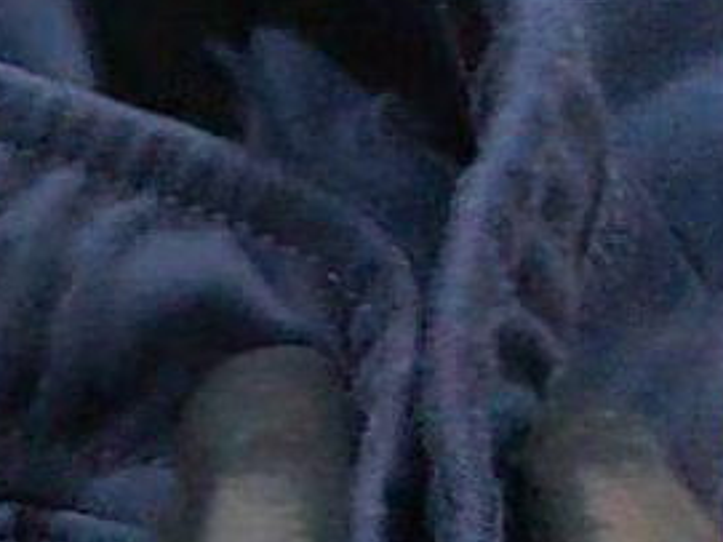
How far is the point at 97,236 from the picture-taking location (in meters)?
0.10

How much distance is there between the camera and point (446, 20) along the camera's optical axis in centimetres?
10.5

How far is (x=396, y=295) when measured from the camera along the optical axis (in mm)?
97

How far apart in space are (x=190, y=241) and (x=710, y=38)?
7.1 cm

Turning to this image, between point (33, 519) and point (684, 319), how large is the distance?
7.4cm

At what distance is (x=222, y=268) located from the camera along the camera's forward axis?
0.337 feet

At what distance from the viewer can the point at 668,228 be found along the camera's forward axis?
0.13 metres

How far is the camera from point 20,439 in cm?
10.9

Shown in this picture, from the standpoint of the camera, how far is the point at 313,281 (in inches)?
4.00

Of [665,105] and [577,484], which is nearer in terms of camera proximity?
[577,484]

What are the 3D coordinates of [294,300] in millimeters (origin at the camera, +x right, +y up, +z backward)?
(-6, -3, -101)

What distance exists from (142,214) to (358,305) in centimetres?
2.3

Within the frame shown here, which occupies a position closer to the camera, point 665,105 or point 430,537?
point 430,537

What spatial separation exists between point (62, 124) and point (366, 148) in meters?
0.03

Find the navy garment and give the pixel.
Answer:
[142, 113]

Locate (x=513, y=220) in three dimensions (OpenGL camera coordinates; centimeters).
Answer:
(1.2, 0.4, -8.7)

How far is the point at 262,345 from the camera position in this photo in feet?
0.33
